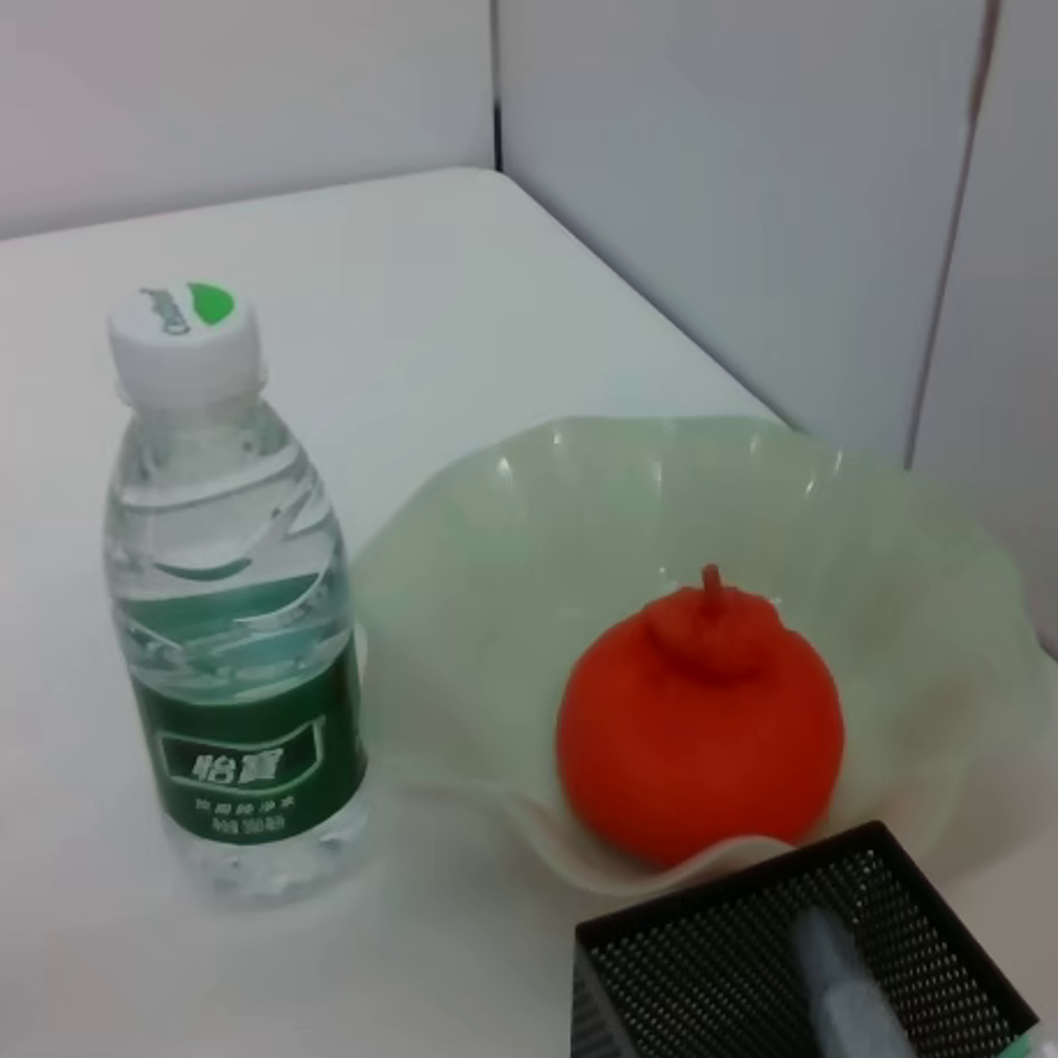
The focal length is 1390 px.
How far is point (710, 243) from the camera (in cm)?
64.7
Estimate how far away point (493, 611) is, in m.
0.485
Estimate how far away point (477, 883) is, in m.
0.416
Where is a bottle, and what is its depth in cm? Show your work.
Location: (232, 624)
Opposite edges: (113, 608), (348, 575)
Size in the image = sqrt((348 - 113)**2 + (608 - 575)**2) = 237 px
True size ~ 5.8 cm
Depth = focal length * true size / size in the image = 1390 * 5.8 / 237 = 34.0 cm
